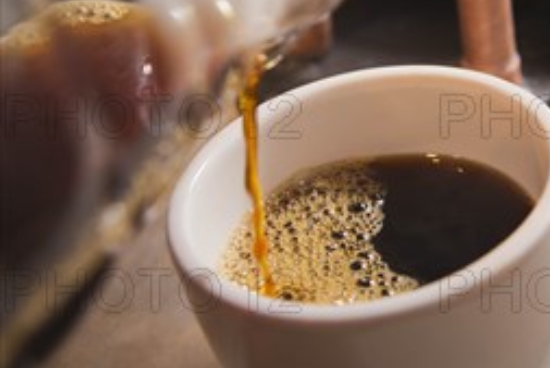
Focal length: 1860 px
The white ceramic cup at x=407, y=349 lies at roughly 0.369 m from the camera.
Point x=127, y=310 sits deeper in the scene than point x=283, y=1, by 0.084 m.
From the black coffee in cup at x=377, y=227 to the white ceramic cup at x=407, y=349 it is 0.053 m.
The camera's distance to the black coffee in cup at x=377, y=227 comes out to 0.418 m.
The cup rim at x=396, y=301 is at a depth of 0.365 m.
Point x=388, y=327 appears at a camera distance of 0.364 m.
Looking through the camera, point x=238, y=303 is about 0.370 m away.
